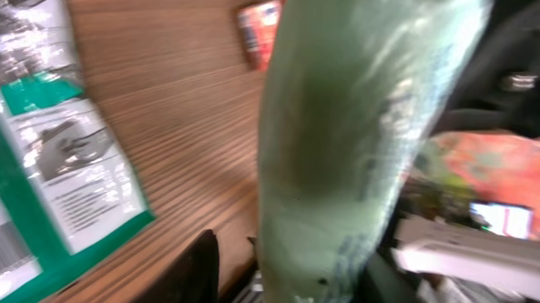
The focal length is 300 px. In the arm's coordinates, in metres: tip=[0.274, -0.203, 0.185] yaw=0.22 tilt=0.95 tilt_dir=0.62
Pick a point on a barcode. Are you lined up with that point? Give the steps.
Barcode: at (8, 252)
Where the gripper would land if lowered vertically: (71, 164)
Gap right in the image ~ -0.038 m
Gap up in the image ~ -0.052 m
Image right, in the arm's axes = (cos(yaw), sin(yaw)) = (cos(0.22), sin(0.22)) = (0.976, 0.218)
Image up, in the arm's axes = (-sin(yaw), cos(yaw)) = (-0.218, 0.976)
Move = gap right * image right + gap up * image up = -0.038 * (0.976, 0.218) + (-0.052) * (-0.218, 0.976) = (-0.026, -0.059) m
Goal = tip + move = (0.274, -0.203) + (-0.026, -0.059) = (0.248, -0.262) m
Length of the move = sqrt((-0.026)**2 + (-0.059)**2) = 0.064 m
Lined up (within 0.02 m)? 0.064 >= 0.02, so no
